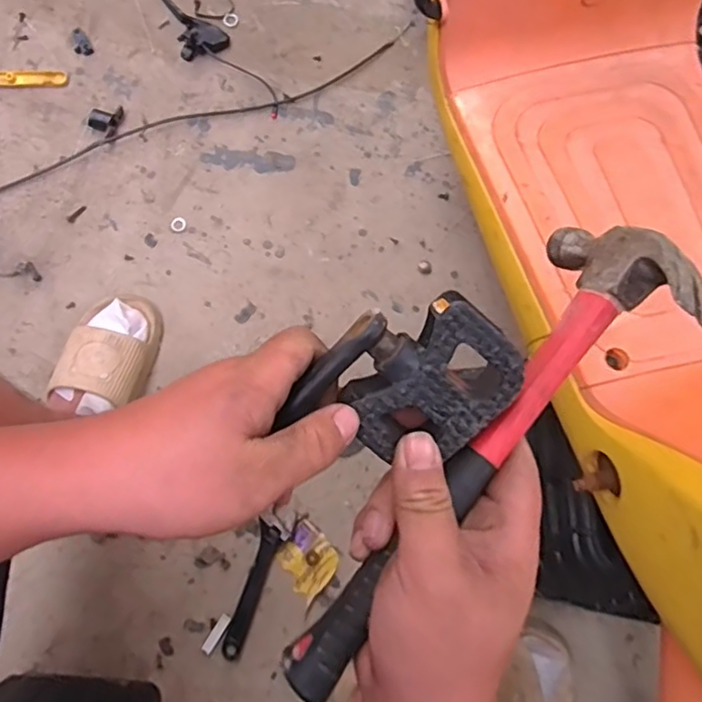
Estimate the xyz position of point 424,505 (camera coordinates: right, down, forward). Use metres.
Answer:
(0.029, 0.065, 0.292)

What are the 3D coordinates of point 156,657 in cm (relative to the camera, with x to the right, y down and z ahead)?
(-25.7, 38.3, 80.4)

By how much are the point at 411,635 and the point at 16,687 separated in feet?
2.183

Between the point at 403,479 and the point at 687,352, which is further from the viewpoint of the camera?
the point at 687,352

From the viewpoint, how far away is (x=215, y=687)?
817 mm

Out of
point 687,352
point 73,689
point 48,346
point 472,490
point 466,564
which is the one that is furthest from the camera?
point 48,346

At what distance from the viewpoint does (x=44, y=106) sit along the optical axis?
83.0 centimetres

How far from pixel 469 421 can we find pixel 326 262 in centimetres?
60.3

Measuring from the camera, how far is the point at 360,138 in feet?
3.051

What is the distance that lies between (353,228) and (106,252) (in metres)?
0.381

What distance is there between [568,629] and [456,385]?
0.735 metres

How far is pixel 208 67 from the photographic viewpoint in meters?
0.888

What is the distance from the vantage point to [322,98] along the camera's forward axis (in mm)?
924

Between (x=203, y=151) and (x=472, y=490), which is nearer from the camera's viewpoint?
(x=472, y=490)

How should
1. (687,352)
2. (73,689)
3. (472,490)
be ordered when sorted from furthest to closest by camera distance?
(73,689)
(687,352)
(472,490)

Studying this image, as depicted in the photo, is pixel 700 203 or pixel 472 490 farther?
pixel 700 203

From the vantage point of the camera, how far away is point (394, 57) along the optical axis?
94.9 centimetres

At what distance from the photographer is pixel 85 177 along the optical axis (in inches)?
32.82

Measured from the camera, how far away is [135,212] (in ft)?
2.779

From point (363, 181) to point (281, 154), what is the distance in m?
0.137

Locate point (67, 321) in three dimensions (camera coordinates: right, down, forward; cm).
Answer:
(-41.5, -4.2, 80.9)

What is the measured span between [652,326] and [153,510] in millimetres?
533

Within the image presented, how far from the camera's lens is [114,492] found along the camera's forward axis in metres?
0.243
